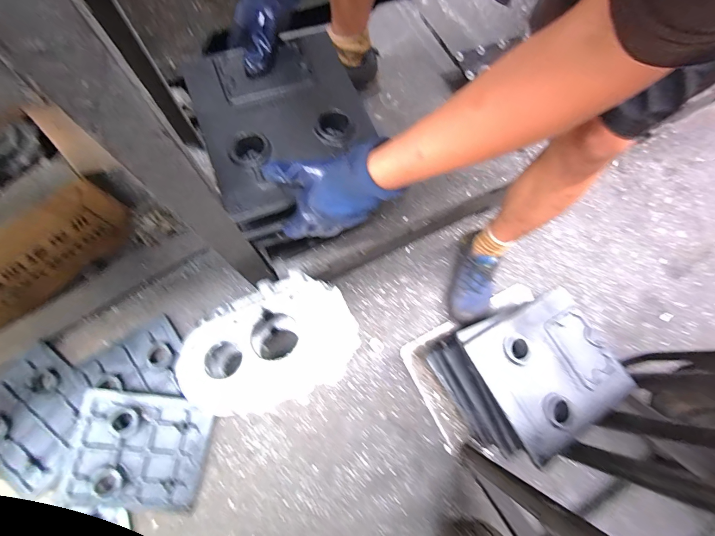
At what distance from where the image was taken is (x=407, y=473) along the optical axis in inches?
27.69

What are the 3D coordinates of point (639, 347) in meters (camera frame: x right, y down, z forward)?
(0.701, 0.199, 0.825)

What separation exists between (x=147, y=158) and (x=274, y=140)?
16.9 cm

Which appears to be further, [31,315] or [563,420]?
[31,315]

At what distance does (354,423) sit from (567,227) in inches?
30.18

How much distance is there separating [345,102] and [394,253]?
463 mm

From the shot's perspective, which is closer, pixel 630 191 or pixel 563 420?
pixel 563 420

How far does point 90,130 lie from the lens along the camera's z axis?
0.793 feet

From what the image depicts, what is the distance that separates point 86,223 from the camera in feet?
2.24

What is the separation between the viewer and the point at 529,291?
33.19 inches

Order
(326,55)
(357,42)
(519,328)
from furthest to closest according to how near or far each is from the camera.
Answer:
1. (357,42)
2. (519,328)
3. (326,55)

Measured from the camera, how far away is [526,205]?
1.967 feet

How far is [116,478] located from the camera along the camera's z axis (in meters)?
0.63

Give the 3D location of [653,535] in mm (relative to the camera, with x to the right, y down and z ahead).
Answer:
(566, 511, 634)

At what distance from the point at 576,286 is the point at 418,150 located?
30.24 inches

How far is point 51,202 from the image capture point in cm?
60.9

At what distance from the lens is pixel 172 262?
2.575 feet

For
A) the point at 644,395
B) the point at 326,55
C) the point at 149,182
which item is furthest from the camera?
the point at 644,395

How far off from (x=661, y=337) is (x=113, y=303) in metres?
1.32

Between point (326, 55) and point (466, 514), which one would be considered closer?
point (326, 55)

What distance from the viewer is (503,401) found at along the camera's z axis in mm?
525

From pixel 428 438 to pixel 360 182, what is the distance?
61.7 centimetres

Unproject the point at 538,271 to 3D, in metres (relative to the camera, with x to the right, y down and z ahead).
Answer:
(0.474, 0.009, 0.868)
